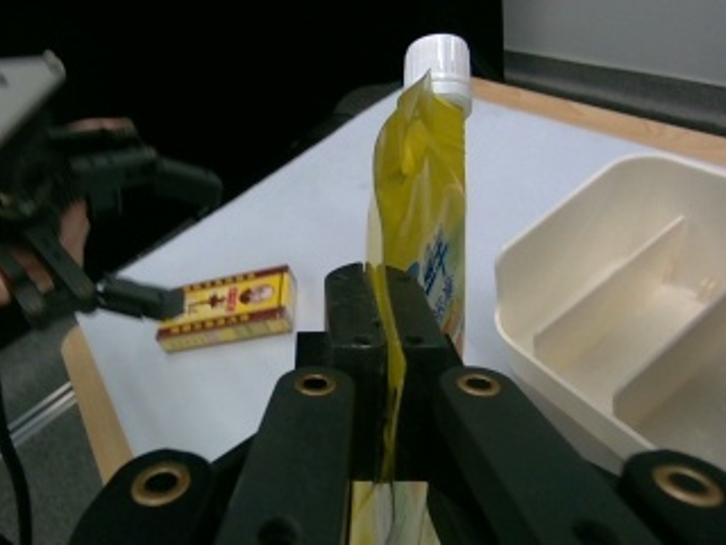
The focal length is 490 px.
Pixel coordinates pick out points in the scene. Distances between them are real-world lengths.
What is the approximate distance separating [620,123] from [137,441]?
53.0 cm

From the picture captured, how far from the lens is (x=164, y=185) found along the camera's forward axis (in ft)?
0.965

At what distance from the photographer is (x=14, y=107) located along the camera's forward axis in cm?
20.5

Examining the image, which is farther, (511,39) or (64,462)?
(511,39)

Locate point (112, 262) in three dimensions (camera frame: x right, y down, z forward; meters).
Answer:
(-0.788, -0.032, 1.486)

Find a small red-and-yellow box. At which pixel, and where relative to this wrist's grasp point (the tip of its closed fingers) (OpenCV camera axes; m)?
(232, 307), offset (-0.111, 0.023, 0.301)

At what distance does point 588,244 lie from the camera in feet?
1.102

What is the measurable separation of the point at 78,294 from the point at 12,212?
0.178 ft

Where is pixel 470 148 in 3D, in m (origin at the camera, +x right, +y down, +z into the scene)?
(0.110, -0.127, 0.517)

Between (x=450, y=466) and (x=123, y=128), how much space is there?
0.286 metres

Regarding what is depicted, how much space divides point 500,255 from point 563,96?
61.20 inches

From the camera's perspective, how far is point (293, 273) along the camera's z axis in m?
0.458

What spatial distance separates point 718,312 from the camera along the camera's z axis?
0.275 metres

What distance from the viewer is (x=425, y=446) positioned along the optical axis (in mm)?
81

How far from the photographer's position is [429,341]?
82 mm

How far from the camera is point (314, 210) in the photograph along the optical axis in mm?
517

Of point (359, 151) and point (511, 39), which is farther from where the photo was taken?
point (511, 39)

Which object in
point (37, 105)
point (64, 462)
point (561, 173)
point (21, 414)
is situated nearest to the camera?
point (37, 105)
